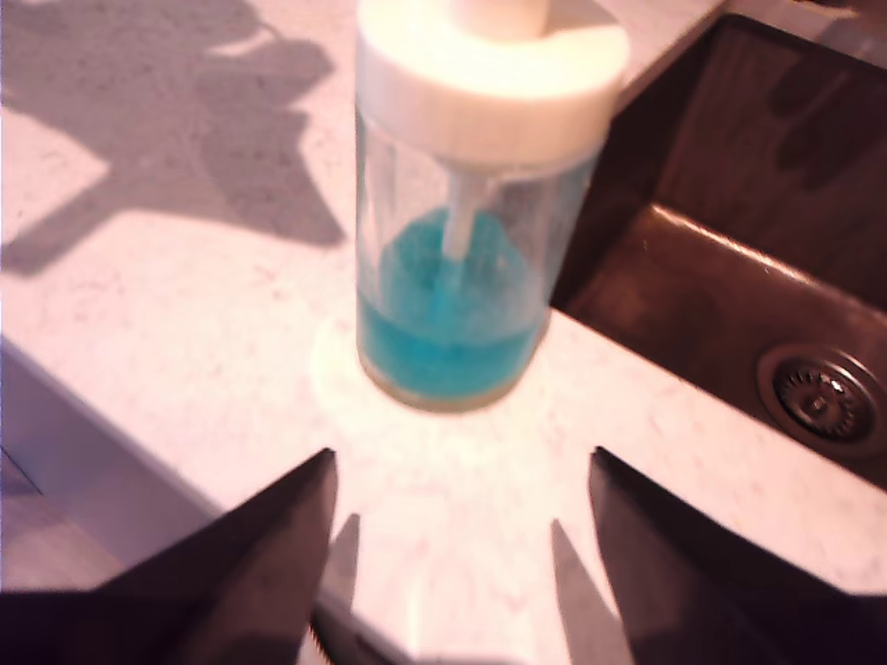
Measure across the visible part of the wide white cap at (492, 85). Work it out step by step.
Real size ≈ 5.6 cm
Edges: (356, 85), (620, 85)
Size in pixels = 620 − 356 = 264 px
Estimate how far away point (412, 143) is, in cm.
13.2
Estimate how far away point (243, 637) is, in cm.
8.7
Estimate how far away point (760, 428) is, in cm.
22.2
